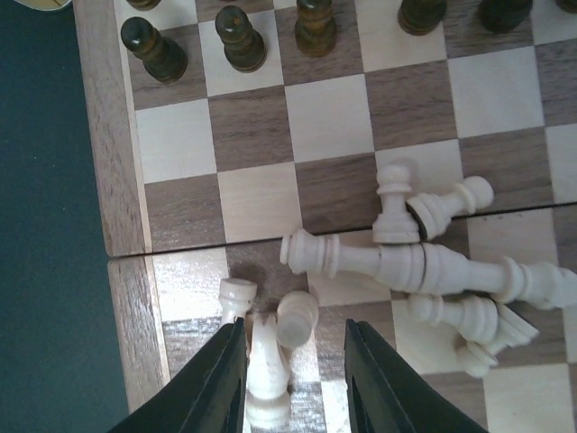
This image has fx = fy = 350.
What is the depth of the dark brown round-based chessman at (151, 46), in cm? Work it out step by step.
Physical size ≈ 2.8 cm
Opposite edges: (126, 22), (181, 76)
Apparent size = sqrt((181 - 126)^2 + (76 - 22)^2) = 77 px
Distance from the camera = focal length * physical size / apparent size = 350 * 2.8 / 77 = 12.7 cm
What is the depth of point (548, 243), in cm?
12.8
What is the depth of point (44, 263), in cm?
17.4
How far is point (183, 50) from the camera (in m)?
0.139
